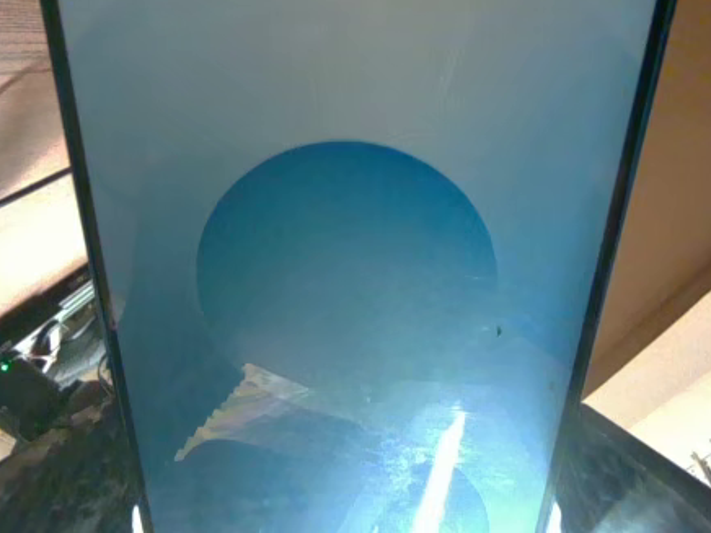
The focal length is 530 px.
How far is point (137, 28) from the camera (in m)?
0.068
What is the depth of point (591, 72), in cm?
6.7
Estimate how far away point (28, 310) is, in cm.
56.4
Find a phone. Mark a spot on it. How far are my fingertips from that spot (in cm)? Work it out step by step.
Where the fingertips would meet: at (355, 428), depth ≈ 9.5 cm
Phone: at (354, 110), depth ≈ 7.1 cm
Ahead = object depth - fingertip depth = 7.1 - 9.5 = -2.4 cm
Right of the fingertips ≈ 0.0 cm
Down from the fingertips ≈ -5.1 cm
Distance = √(ahead² + right² + down²) = √((-2.4)² + 0.0² + (-5.1)²) = 5.6 cm
